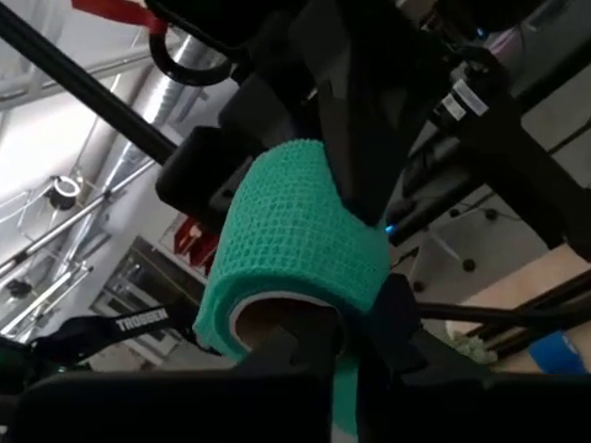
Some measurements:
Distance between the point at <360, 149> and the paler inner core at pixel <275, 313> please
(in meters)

0.046

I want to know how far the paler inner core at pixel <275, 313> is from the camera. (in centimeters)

9.9

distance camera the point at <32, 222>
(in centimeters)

442.5

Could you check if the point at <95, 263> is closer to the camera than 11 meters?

Yes

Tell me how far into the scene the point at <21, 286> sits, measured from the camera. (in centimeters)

477.3

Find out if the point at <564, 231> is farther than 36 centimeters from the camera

Yes

